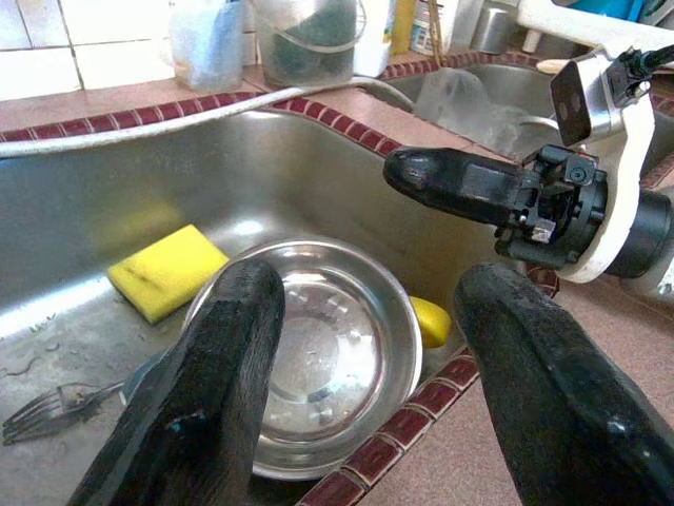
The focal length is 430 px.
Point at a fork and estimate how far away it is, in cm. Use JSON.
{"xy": [59, 406], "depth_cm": 31.5}
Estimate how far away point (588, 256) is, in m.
0.206
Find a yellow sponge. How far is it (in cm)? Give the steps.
Position in the image: (160, 278)
Edges: (128, 298), (211, 243)
Apparent size = √((211 - 128)² + (298 - 243)²) = 100 px
Actual size ≈ 9.1 cm
Depth = focal length · actual size / apparent size = 430 · 9.1 / 100 = 39.1 cm
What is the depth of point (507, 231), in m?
0.225
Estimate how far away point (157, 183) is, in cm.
38.3
